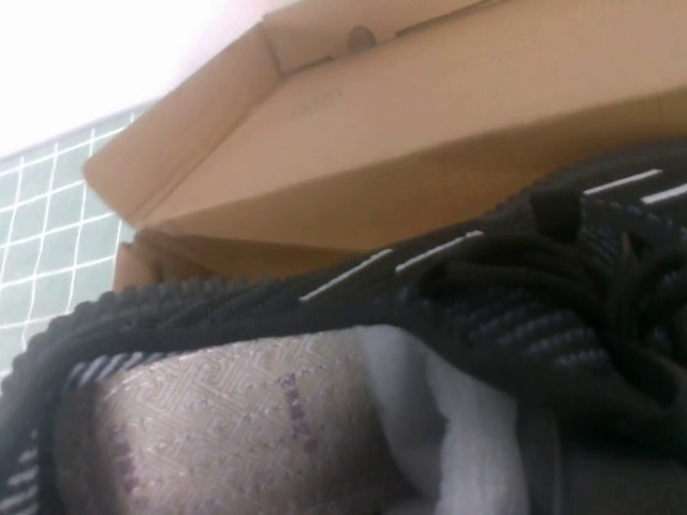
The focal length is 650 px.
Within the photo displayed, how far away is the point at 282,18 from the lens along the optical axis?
1.470 ft

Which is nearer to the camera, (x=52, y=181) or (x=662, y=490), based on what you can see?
(x=662, y=490)

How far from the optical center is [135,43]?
491 mm

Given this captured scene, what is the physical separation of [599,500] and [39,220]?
0.665 m

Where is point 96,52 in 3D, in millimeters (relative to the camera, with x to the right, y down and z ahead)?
(-186, -167, 500)

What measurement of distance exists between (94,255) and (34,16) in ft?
0.672

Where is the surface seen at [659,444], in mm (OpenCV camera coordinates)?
(42, 23, 86)

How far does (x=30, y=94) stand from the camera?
56.0 centimetres

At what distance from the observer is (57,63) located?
0.517 metres

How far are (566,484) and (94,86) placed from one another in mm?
554

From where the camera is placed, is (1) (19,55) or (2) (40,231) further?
(2) (40,231)

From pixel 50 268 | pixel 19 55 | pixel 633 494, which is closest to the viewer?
pixel 633 494

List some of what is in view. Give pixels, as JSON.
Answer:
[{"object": "box wall", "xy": [429, 129]}, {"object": "held sneaker", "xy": [483, 291]}]

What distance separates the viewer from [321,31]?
0.452 metres

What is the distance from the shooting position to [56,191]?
0.644 metres

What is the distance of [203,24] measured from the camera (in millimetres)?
467

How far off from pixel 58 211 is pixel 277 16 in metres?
0.316

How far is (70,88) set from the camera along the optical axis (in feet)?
1.801
